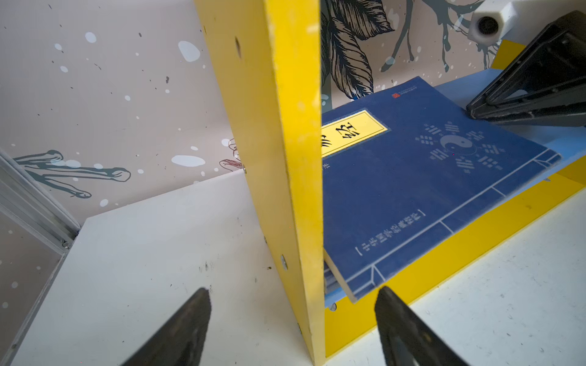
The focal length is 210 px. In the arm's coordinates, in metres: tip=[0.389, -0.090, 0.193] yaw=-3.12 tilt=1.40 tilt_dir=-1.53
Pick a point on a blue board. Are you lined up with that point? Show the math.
Blue board: pixel (414, 182)
Spot straight below the gripper: below the picture
Error right in the picture ≈ 0.090 m
Error up in the picture ≈ 0.069 m
Picture right, in the arm's axes = (cos(yaw), sin(yaw)) = (cos(-3.12), sin(-3.12)) = (-1.000, -0.022)
Picture up, in the arm's axes = (-sin(yaw), cos(yaw)) = (0.022, -1.000)
Move = error right * picture right + error up * picture up = 0.090 * (-1.000, -0.022) + 0.069 * (0.022, -1.000) = (-0.088, -0.071) m
Goal = tip + move = (0.389, -0.090) + (-0.088, -0.071) = (0.301, -0.161) m
Distance to move = sqrt((-0.088)^2 + (-0.071)^2) = 0.113 m
Lined up (within 0.02 m)? 0.113 >= 0.02, so no
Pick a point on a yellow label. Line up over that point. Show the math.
Yellow label: pixel (351, 130)
Spot straight below the gripper: below the picture
Error right in the picture ≈ 0.059 m
Error up in the picture ≈ 0.131 m
Picture right, in the arm's axes = (cos(yaw), sin(yaw)) = (cos(-3.12), sin(-3.12)) = (-1.000, -0.022)
Picture up, in the arm's axes = (-sin(yaw), cos(yaw)) = (0.022, -1.000)
Move = error right * picture right + error up * picture up = 0.059 * (-1.000, -0.022) + 0.131 * (0.022, -1.000) = (-0.056, -0.132) m
Goal = tip + move = (0.389, -0.090) + (-0.056, -0.132) = (0.333, -0.222) m
Distance to move = sqrt((-0.056)^2 + (-0.132)^2) = 0.143 m
Already lined up (within 0.02 m)? 0.143 >= 0.02, so no
